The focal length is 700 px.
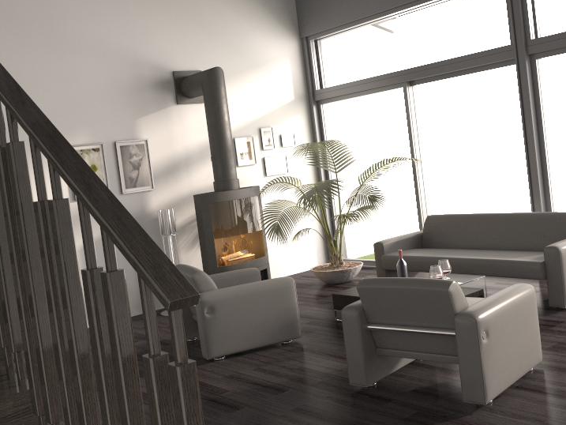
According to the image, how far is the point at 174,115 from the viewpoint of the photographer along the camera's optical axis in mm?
8093

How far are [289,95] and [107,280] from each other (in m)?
7.75

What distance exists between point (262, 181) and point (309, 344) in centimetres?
354

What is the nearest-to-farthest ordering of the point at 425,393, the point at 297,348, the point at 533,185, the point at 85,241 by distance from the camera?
the point at 85,241 < the point at 425,393 < the point at 297,348 < the point at 533,185

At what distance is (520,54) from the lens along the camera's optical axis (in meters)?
6.84

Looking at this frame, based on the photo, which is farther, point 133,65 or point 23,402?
point 133,65

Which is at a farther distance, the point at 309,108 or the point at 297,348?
the point at 309,108

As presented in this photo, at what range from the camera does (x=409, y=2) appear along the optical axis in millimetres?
7810

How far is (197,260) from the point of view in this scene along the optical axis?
8256 millimetres

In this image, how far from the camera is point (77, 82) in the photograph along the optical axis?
738 cm

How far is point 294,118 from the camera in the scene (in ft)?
30.2

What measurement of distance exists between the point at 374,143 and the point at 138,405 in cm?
876

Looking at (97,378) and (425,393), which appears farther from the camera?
(425,393)

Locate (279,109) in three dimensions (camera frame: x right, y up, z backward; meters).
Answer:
(-0.05, 1.34, -9.05)

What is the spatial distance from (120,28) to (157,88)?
767 mm

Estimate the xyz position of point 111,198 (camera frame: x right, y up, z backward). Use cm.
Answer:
(-40, 3, -162)

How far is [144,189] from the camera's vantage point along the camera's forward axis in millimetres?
7814

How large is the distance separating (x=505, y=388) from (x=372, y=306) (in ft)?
2.94

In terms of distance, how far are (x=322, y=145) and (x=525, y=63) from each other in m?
2.47

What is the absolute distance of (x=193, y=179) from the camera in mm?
8235

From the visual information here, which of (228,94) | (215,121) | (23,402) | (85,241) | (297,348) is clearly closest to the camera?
(85,241)

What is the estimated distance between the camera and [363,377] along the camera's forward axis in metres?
4.40

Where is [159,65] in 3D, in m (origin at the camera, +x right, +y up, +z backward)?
(-1.42, 1.68, -7.98)
